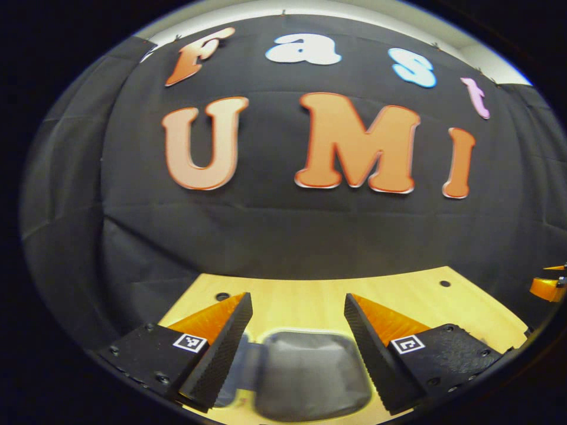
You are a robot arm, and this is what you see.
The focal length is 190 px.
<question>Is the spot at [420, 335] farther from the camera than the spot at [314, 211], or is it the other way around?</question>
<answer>The spot at [314, 211].</answer>
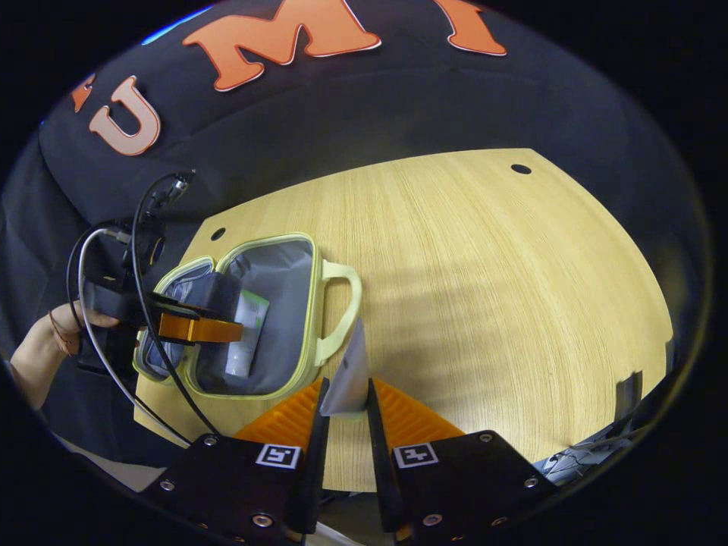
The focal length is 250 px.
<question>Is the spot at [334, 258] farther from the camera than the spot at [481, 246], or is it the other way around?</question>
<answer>The spot at [334, 258].</answer>
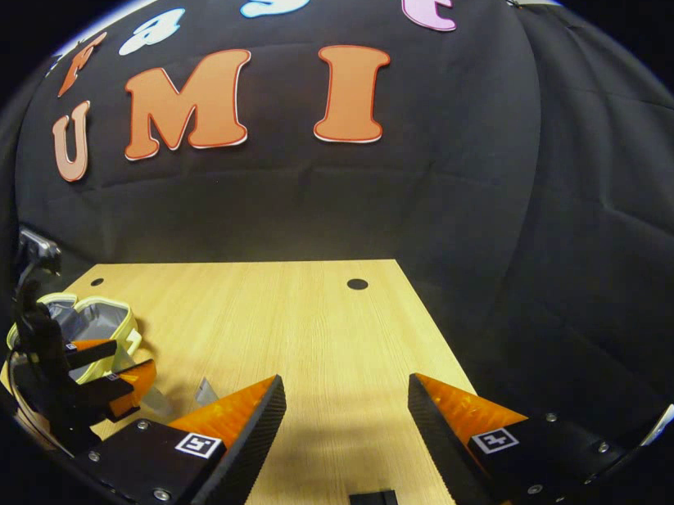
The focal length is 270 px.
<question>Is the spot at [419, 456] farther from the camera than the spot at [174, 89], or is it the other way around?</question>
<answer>The spot at [174, 89].</answer>
